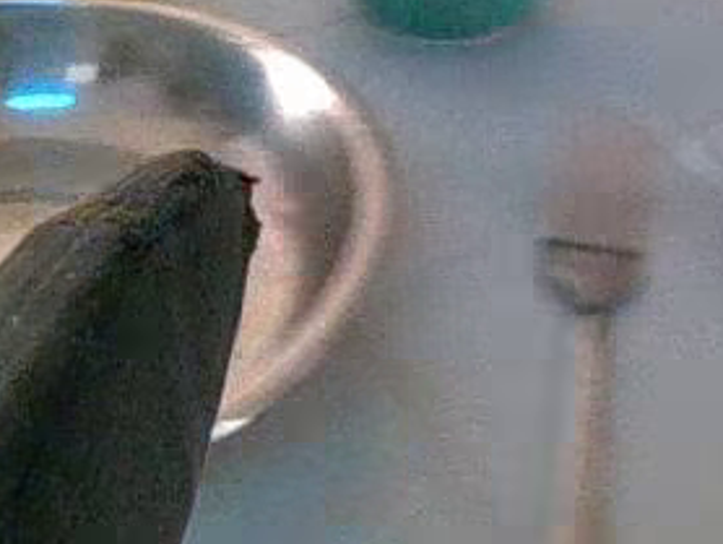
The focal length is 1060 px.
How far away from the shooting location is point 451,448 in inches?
7.74

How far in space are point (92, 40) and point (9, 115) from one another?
0.085 feet

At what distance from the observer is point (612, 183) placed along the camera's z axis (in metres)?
0.261

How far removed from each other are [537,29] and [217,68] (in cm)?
12.0

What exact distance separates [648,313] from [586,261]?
19 millimetres

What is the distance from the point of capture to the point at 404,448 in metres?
0.196

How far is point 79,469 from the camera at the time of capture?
0.071 m

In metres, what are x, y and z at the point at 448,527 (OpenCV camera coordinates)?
(0.015, 0.042, 0.184)

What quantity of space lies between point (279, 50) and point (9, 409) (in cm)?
18.7

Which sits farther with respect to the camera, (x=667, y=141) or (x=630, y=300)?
(x=667, y=141)

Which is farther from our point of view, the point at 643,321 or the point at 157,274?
the point at 643,321

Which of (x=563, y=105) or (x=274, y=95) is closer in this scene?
(x=274, y=95)

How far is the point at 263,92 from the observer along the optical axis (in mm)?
243

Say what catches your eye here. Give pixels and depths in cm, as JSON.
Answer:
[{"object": "fork", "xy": [576, 308], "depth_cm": 22.5}]

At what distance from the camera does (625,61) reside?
314mm

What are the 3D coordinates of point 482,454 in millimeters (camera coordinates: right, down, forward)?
(22, 33, 196)

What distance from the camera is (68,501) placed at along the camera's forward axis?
7.0 centimetres

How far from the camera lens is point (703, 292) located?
0.232m
